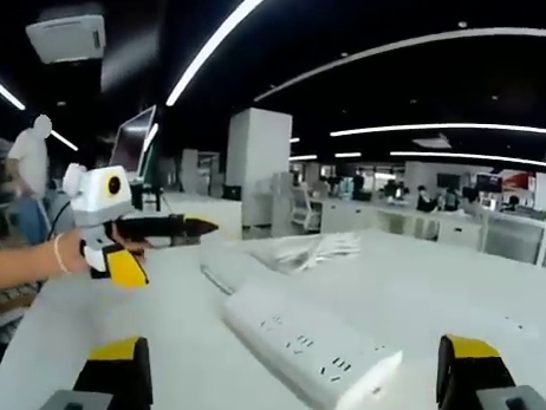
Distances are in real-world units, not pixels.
direct distance pixel column 290, row 353–pixel column 284, row 254 - 342 mm
pixel column 123, row 163 distance from lens - 799 mm
camera range to pixel column 284, row 254 - 532 mm
camera-to-pixel column 177, row 56 distance - 2983 mm
pixel column 365, row 285 depth (from camera) - 415 mm
